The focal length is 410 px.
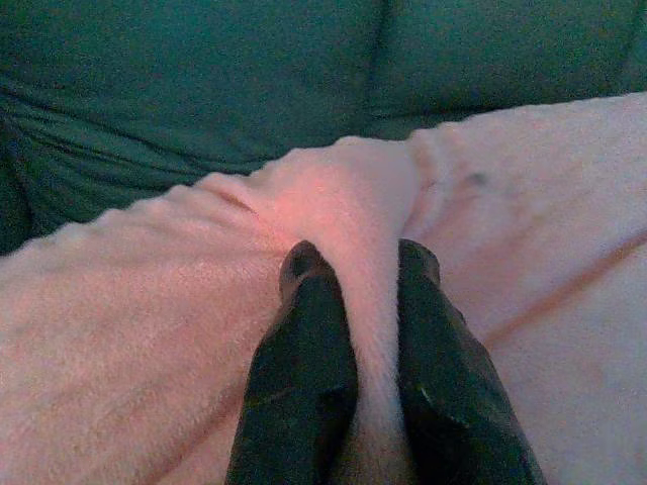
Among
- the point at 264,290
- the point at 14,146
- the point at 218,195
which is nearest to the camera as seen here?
the point at 264,290

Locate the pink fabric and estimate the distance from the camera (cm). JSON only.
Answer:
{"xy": [359, 244], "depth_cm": 7.5}

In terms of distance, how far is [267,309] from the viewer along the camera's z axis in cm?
9.7

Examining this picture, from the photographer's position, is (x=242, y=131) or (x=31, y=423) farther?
(x=242, y=131)

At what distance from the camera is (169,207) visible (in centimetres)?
13.3

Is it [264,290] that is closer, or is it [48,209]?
[264,290]

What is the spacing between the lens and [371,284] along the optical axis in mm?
69

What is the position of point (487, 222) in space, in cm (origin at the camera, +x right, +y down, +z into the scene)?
(4.8, -0.6, 12.2)

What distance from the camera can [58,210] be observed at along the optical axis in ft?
1.55

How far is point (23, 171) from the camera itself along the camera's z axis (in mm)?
458

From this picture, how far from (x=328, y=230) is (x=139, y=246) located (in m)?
0.06

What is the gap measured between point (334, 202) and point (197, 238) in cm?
5.1

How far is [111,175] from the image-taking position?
18.79 inches

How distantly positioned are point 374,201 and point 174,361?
54 millimetres

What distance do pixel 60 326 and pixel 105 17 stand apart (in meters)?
0.44

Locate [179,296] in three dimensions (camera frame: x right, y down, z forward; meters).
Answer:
(-0.036, 0.013, 0.101)

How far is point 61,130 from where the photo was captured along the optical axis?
1.486ft

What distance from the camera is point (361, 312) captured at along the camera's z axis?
6.6 cm
